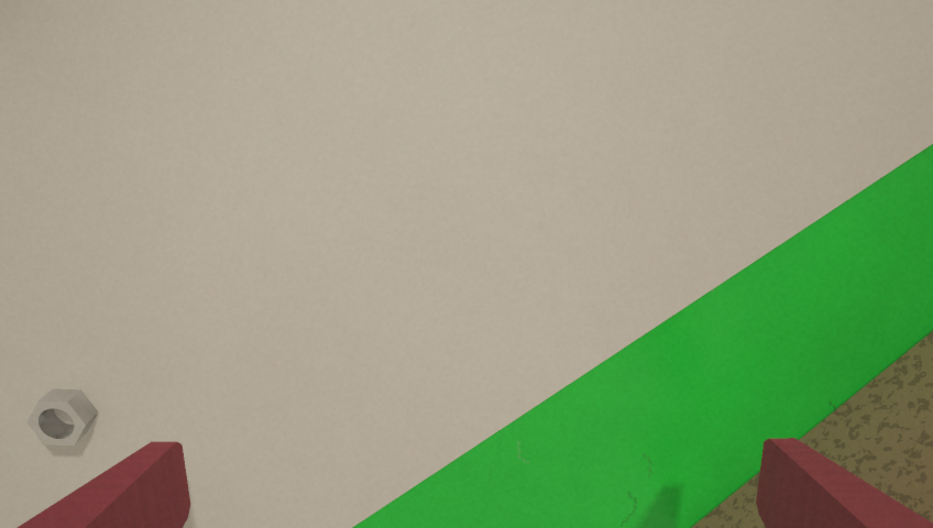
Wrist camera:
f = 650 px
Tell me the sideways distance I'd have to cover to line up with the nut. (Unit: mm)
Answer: 83 to the left
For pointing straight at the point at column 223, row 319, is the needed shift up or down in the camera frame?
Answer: up
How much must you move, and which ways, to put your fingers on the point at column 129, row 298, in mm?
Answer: 65 to the left, 27 up and 16 forward
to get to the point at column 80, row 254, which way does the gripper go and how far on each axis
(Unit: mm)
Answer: 72 to the left, 36 up and 15 forward
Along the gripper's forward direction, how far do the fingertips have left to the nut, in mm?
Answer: 14
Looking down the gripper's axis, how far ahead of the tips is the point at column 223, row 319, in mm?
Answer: 16
